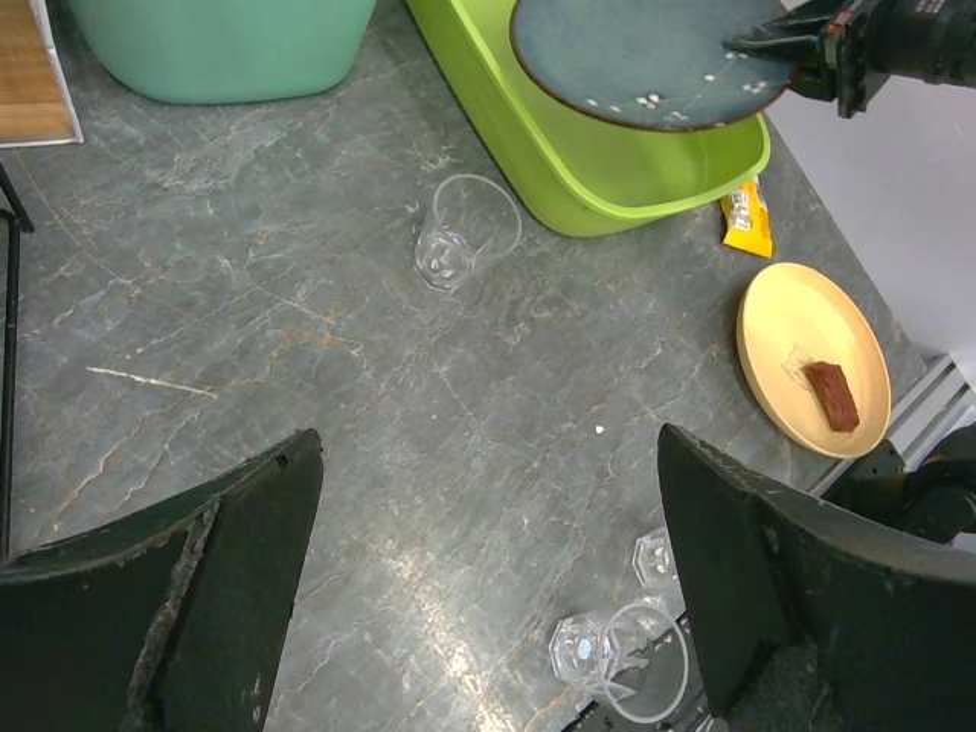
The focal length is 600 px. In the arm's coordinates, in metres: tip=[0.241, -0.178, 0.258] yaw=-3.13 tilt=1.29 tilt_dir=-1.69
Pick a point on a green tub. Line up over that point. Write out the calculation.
Green tub: at (180, 52)
Where the gripper would land: (329, 548)
Error right in the image: about -0.128 m
Error up in the image: about 0.279 m
Image right, in the arm's axes = (cos(yaw), sin(yaw)) = (cos(-3.13), sin(-3.13)) = (-1.000, -0.012)
Image up, in the arm's axes = (-sin(yaw), cos(yaw)) = (0.012, -1.000)
Move = error right * image right + error up * image up = -0.128 * (-1.000, -0.012) + 0.279 * (0.012, -1.000) = (0.131, -0.277) m
New position = tip + move = (0.241, -0.178) + (0.131, -0.277) = (0.372, -0.455) m
Length of the move = sqrt(0.131^2 + (-0.277)^2) = 0.306 m
Lined up before moving (within 0.02 m)? 0.306 >= 0.02, so no
